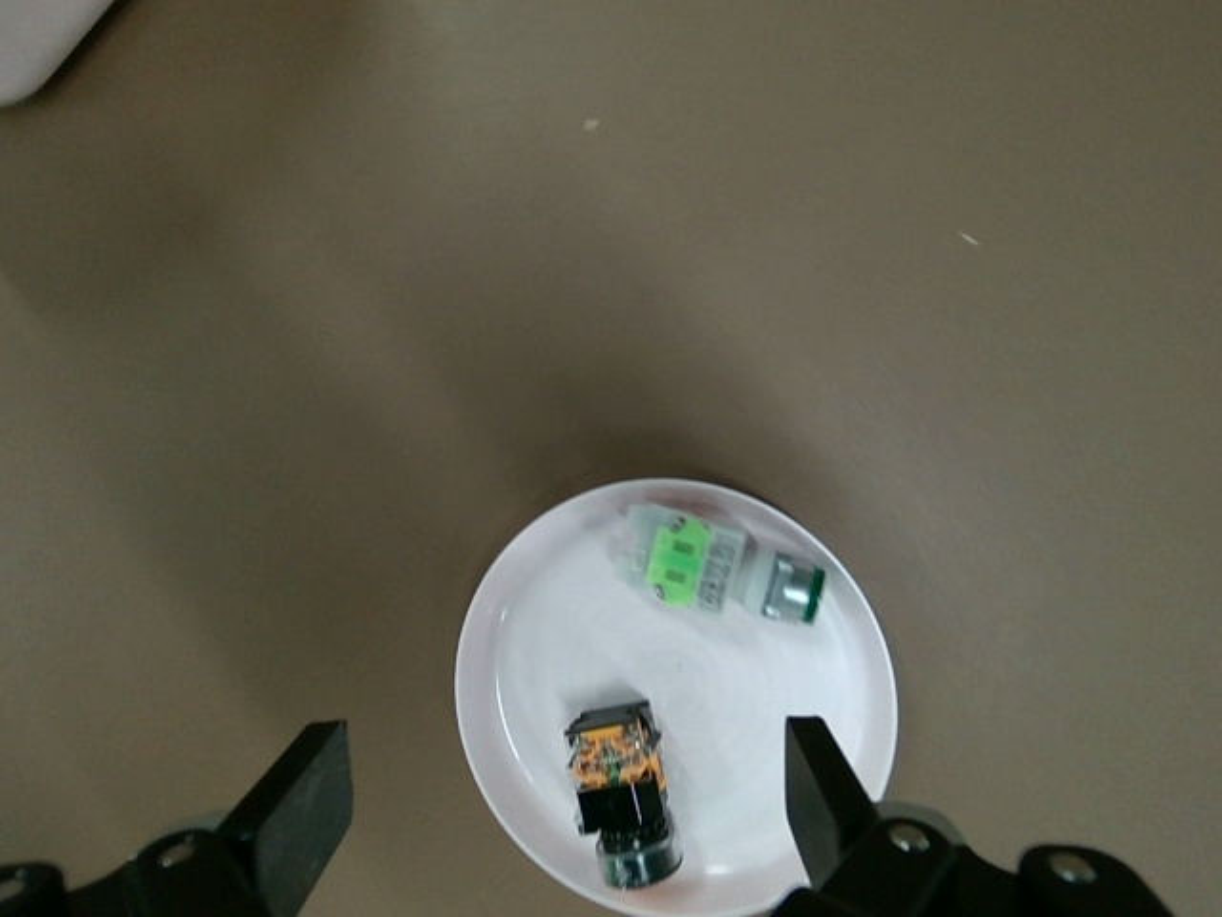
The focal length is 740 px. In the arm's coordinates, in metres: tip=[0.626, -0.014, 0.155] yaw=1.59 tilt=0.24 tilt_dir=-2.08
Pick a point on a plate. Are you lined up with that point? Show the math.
Plate: at (535, 650)
Spot straight below the gripper: (665, 600)
Error right in the picture ≈ -0.059 m
Error up in the picture ≈ -0.024 m
Picture right, in the arm's axes = (cos(yaw), sin(yaw)) = (cos(1.59), sin(1.59)) = (-0.019, 1.000)
Picture up, in the arm's axes = (-sin(yaw), cos(yaw)) = (-1.000, -0.019)
Move = error right · picture right + error up · picture up = -0.059 · (-0.019, 1.000) + (-0.024) · (-1.000, -0.019) = (0.025, -0.059) m
New position = tip + move = (0.626, -0.014) + (0.025, -0.059) = (0.651, -0.073) m
Distance to move = √(0.025² + (-0.059)²) = 0.064 m
Lined up (within 0.02 m)? 0.064 ≥ 0.02, so no
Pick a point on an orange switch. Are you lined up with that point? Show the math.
Orange switch: at (623, 767)
Spot straight below the gripper: (665, 600)
Error right in the picture ≈ -0.015 m
Error up in the picture ≈ -0.065 m
Picture right, in the arm's axes = (cos(yaw), sin(yaw)) = (cos(1.59), sin(1.59)) = (-0.019, 1.000)
Picture up, in the arm's axes = (-sin(yaw), cos(yaw)) = (-1.000, -0.019)
Move = error right · picture right + error up · picture up = -0.015 · (-0.019, 1.000) + (-0.065) · (-1.000, -0.019) = (0.065, -0.014) m
New position = tip + move = (0.626, -0.014) + (0.065, -0.014) = (0.691, -0.028) m
Distance to move = √(0.065² + (-0.014)²) = 0.066 m
Lined up (within 0.02 m)? 0.066 ≥ 0.02, so no
